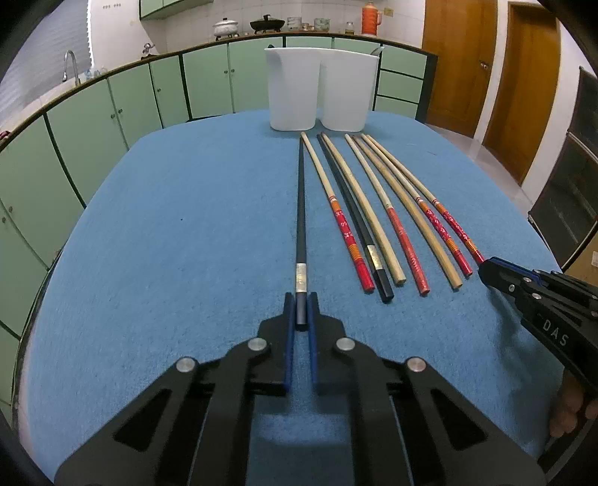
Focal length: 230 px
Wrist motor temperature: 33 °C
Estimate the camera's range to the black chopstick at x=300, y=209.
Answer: 17.7 centimeters.
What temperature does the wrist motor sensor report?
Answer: The wrist motor sensor reports 33 °C.
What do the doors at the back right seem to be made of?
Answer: They seem to be made of brown wood.
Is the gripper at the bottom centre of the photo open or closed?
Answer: It looks nearly closed, with only a narrow gap between its fingertips.
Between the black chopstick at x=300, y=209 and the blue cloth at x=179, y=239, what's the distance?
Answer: 9.7 centimeters.
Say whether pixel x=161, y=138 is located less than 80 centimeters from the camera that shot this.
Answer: Yep.
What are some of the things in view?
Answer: Chopsticks, white containers, table, cabinets, pots, doors
